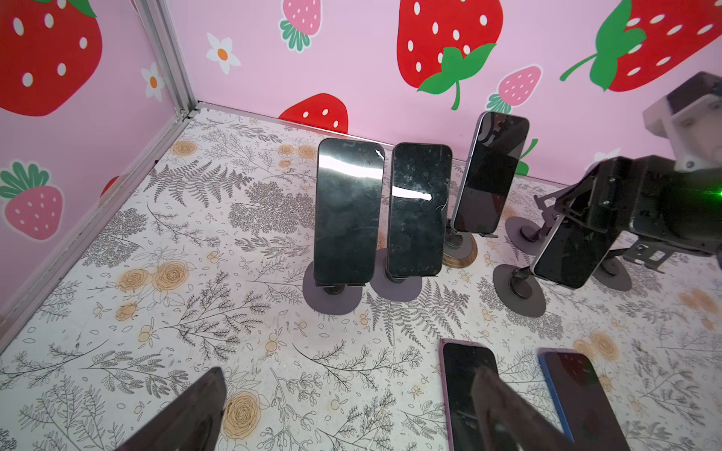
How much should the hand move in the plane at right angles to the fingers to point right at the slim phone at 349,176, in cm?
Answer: 0 centimetres right / 2 centimetres up
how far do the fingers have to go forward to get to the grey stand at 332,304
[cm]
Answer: 20 centimetres
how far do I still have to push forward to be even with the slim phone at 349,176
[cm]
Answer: 20 centimetres
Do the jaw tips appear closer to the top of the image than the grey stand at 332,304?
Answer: No
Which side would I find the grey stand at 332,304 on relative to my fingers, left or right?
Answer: Left
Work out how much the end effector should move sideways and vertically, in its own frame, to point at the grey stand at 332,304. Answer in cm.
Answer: 2 centimetres left / 14 centimetres down
